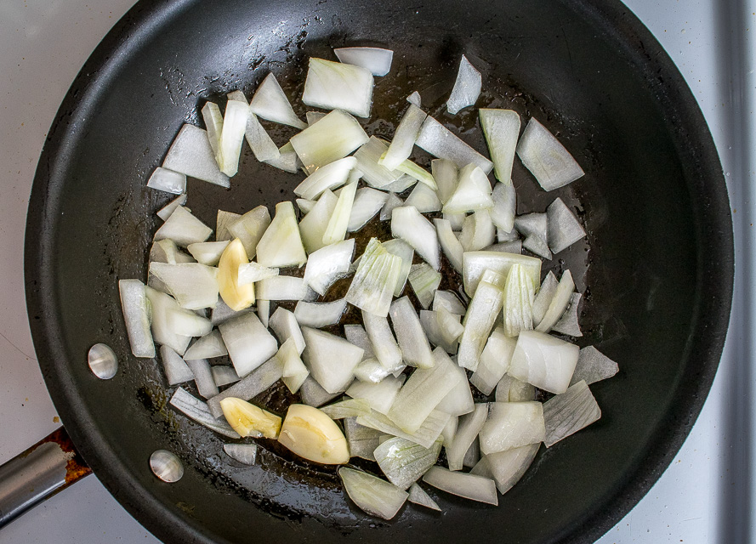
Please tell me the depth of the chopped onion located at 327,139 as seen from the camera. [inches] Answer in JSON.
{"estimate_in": 10.2}
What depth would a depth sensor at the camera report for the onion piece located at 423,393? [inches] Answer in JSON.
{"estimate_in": 9.8}
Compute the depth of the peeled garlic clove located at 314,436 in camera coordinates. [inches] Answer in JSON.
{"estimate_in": 9.8}
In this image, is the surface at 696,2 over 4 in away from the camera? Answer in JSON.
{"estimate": true}
